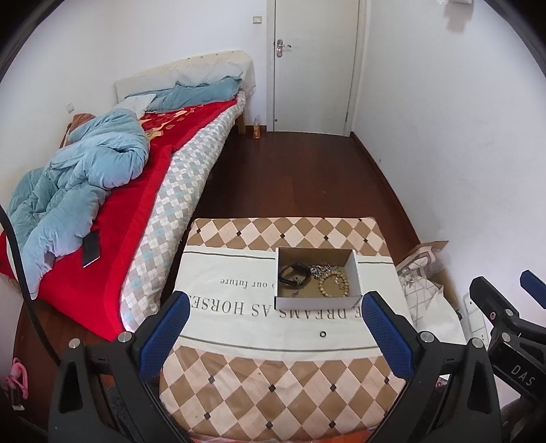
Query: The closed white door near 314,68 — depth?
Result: 1.580 m
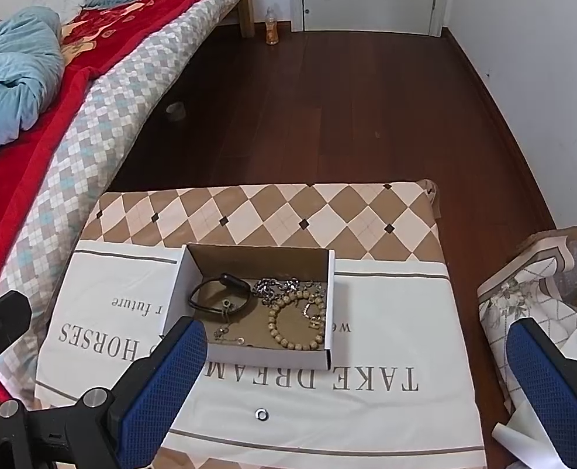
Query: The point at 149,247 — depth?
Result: 0.522 m
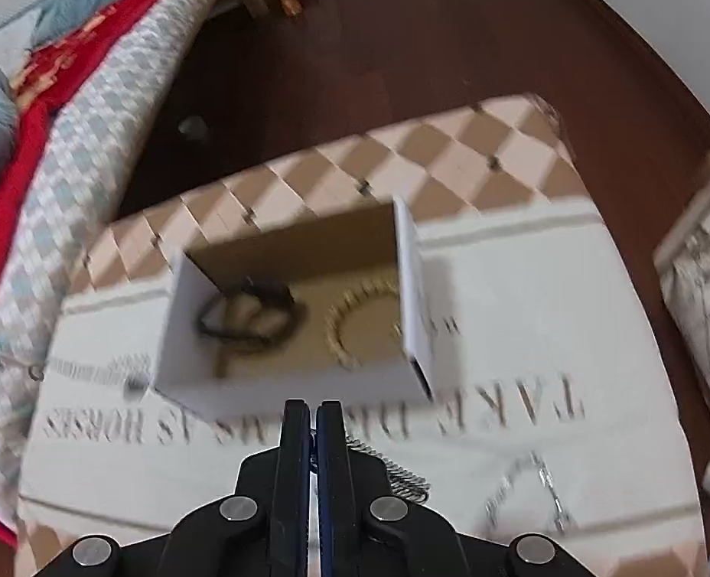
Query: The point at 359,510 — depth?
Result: 0.084 m
